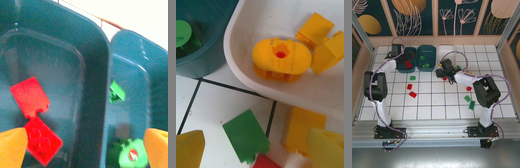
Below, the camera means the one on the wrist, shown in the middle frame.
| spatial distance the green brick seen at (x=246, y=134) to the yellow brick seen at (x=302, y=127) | 5.2 cm |
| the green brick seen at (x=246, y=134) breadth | 3.1 cm |
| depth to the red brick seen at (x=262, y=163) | 12.2 cm |
